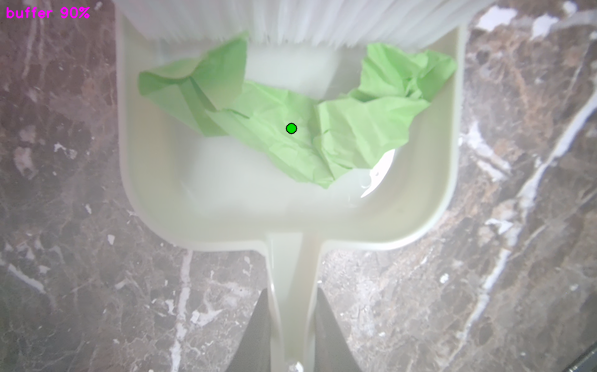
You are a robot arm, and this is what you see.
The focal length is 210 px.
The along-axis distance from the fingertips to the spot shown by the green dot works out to 23 millimeters.
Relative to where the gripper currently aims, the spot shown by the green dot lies 0 millimeters right and 67 millimeters up.
